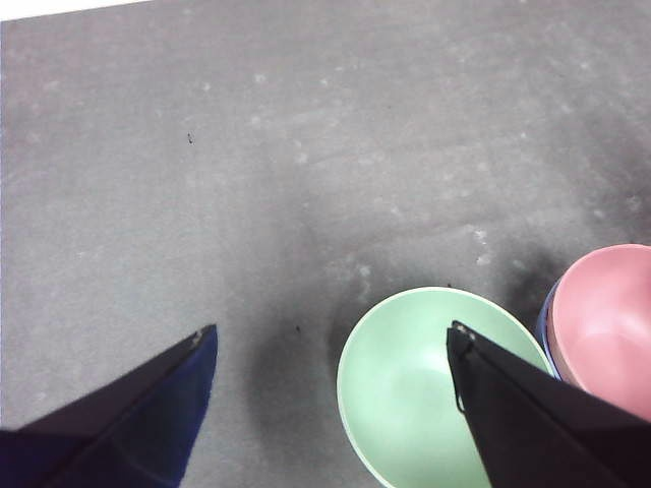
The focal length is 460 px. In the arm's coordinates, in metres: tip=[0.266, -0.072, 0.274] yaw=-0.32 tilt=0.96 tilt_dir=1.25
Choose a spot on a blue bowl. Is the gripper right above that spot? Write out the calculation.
Blue bowl: pixel (541, 324)
Where the gripper would land: (335, 480)
Offset right in the picture ≈ 0.159 m
Offset up in the picture ≈ 0.099 m
Picture right, in the arm's axes = (cos(yaw), sin(yaw)) = (cos(-0.32), sin(-0.32)) = (0.949, -0.315)
Picture up, in the arm's axes = (-sin(yaw), cos(yaw)) = (0.315, 0.949)
Move = offset right * picture right + offset up * picture up = 0.159 * (0.949, -0.315) + 0.099 * (0.315, 0.949) = (0.182, 0.044) m
New position = tip + move = (0.266, -0.072) + (0.182, 0.044) = (0.448, -0.028) m
Distance to move = sqrt(0.182^2 + 0.044^2) = 0.187 m
Lined up (within 0.02 m)? 0.187 >= 0.02, so no
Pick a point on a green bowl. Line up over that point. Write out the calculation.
Green bowl: pixel (405, 427)
Where the gripper would land: (335, 480)
Offset right in the picture ≈ 0.055 m
Offset up in the picture ≈ 0.036 m
Picture right, in the arm's axes = (cos(yaw), sin(yaw)) = (cos(-0.32), sin(-0.32)) = (0.949, -0.315)
Picture up, in the arm's axes = (-sin(yaw), cos(yaw)) = (0.315, 0.949)
Move = offset right * picture right + offset up * picture up = 0.055 * (0.949, -0.315) + 0.036 * (0.315, 0.949) = (0.064, 0.017) m
New position = tip + move = (0.266, -0.072) + (0.064, 0.017) = (0.330, -0.055) m
Distance to move = sqrt(0.064^2 + 0.017^2) = 0.066 m
Lined up to begin with (within 0.02 m)? 0.066 >= 0.02, so no
